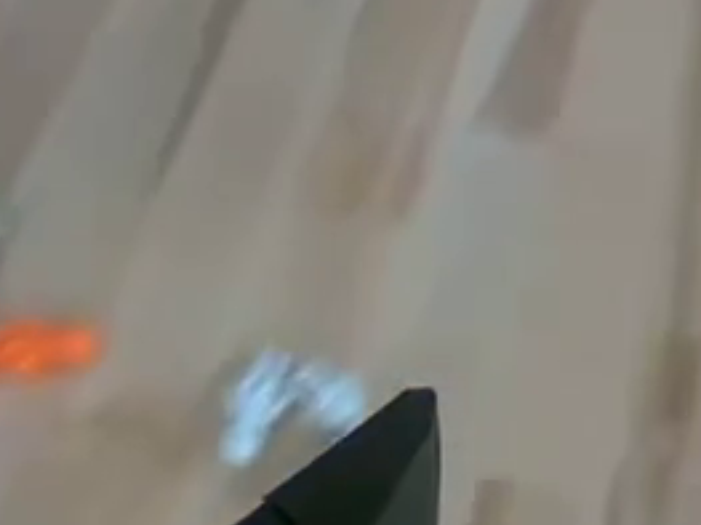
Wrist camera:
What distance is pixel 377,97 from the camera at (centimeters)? About 33.5 cm from the camera.
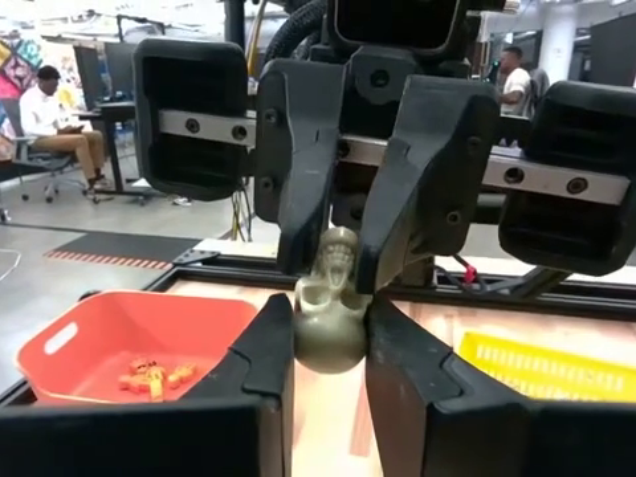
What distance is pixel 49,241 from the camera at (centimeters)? About 319.1 cm from the camera.
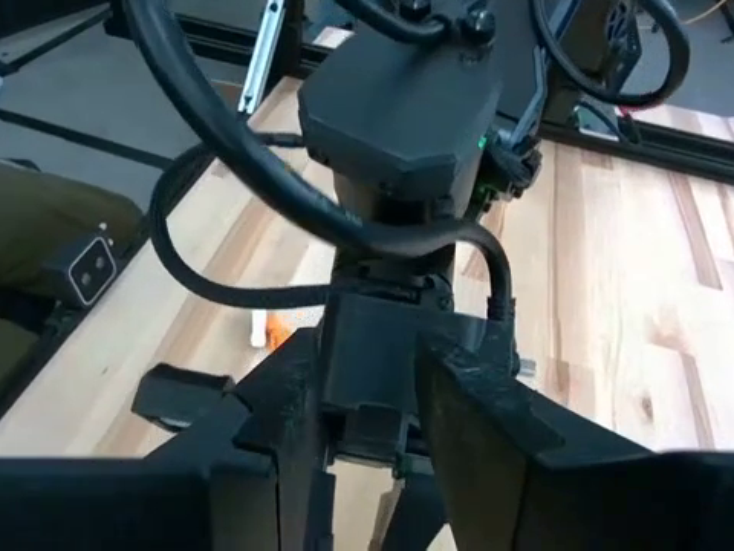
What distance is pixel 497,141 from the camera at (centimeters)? About 21.8 cm from the camera.
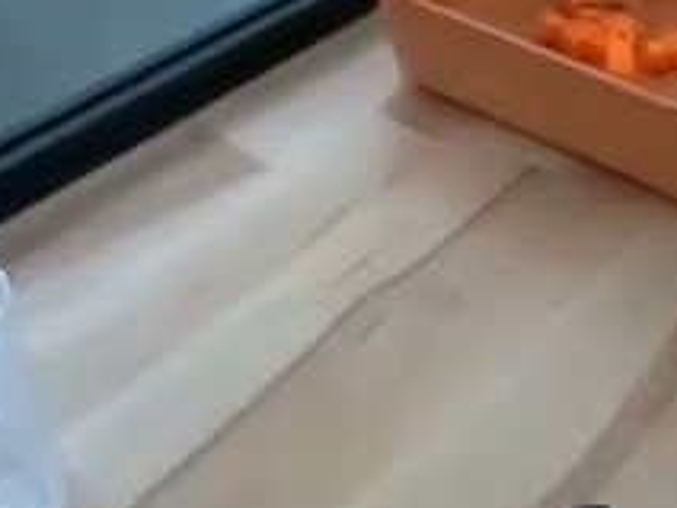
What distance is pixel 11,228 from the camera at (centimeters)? About 42.1 cm from the camera.
